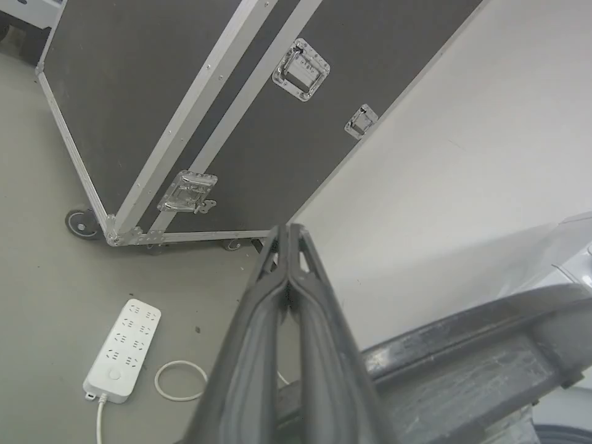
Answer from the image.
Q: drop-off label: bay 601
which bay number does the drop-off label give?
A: bay 601
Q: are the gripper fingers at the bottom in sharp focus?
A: no, they look soft and blurry up close.
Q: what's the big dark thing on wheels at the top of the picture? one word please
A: case
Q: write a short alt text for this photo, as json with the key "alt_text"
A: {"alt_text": "gripper fingers pointing over a grey floor, with a white power strip and a dark case with metal latches nearby"}
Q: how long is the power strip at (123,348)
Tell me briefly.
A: I make the power strip at (123,348) about 0.263 metres.
